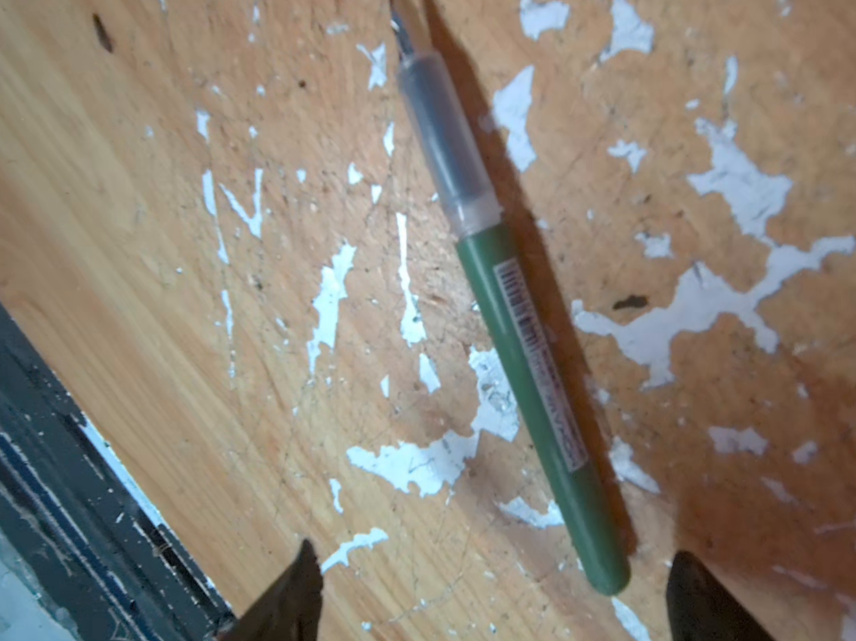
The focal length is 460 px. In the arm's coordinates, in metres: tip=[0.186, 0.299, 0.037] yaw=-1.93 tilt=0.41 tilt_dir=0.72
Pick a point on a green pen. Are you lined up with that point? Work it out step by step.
Green pen: at (488, 252)
Going straight down, the gripper lands at: (521, 506)
Gap right in the picture ≈ -0.004 m
Gap up in the picture ≈ 0.061 m
Picture right, in the arm's axes = (cos(yaw), sin(yaw)) = (cos(-1.93), sin(-1.93)) = (-0.352, -0.936)
Picture up, in the arm's axes = (-sin(yaw), cos(yaw)) = (0.936, -0.352)
Move = gap right × picture right + gap up × picture up = -0.004 × (-0.352, -0.936) + 0.061 × (0.936, -0.352) = (0.059, -0.018) m
Target = tip + move = (0.186, 0.299) + (0.059, -0.018) = (0.245, 0.281) m
Distance to move = √(0.059² + (-0.018)²) = 0.062 m
Lined up (within 0.02 m)? 0.062 ≥ 0.02, so no
